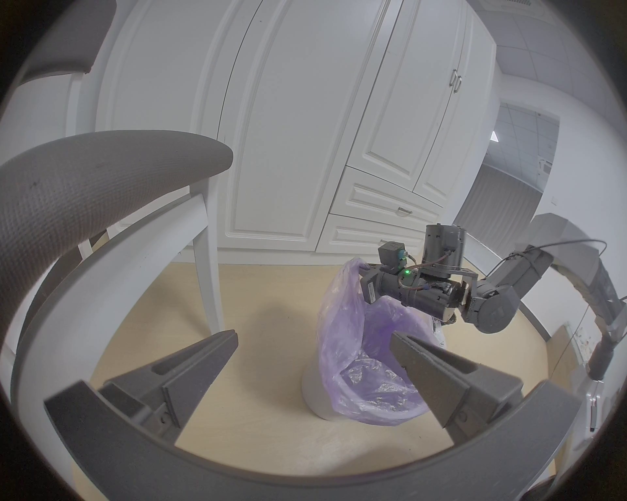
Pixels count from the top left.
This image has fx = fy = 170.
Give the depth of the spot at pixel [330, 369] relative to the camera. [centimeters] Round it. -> 18 cm from the camera.
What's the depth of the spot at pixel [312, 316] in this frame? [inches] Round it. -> Depth: 21 in.
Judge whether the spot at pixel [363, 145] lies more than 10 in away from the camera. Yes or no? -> Yes.
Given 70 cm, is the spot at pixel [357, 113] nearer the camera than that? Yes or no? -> Yes.
